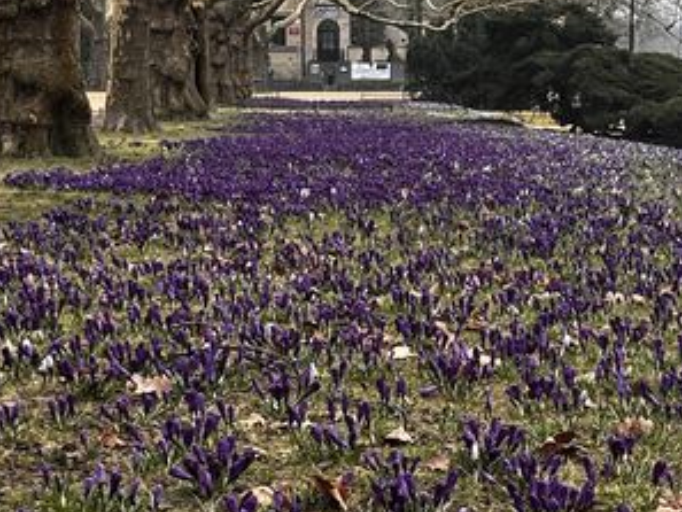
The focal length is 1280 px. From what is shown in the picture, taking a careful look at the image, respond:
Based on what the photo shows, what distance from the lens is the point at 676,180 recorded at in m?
16.4

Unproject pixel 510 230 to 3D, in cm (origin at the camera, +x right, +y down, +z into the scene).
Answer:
(139, -21, 1046)

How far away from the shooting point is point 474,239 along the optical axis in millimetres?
10050

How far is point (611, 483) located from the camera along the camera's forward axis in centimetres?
418

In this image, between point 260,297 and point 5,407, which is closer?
point 5,407

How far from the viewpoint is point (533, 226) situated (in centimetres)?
1065

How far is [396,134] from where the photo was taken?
26260 mm

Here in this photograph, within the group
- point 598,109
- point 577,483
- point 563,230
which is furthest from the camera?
point 598,109

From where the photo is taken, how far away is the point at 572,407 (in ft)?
16.5

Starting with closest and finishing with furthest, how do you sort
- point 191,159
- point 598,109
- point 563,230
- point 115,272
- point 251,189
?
point 115,272, point 563,230, point 251,189, point 191,159, point 598,109

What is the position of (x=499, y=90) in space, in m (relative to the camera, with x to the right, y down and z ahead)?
(5.03, -5.23, 40.48)

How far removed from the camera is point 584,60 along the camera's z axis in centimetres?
3278

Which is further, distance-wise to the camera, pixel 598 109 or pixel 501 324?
pixel 598 109

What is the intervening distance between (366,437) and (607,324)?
7.81ft

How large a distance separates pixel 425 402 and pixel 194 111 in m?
28.0

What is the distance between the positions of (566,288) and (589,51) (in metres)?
27.7

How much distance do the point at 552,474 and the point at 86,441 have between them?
1.63m

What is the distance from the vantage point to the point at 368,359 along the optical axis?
569 cm

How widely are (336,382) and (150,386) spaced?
0.75m

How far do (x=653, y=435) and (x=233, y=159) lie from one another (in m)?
13.4

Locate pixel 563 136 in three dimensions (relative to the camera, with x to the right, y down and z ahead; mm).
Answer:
(5091, -2725, 29131)

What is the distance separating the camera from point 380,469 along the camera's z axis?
13.2 feet

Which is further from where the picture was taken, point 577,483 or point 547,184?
point 547,184
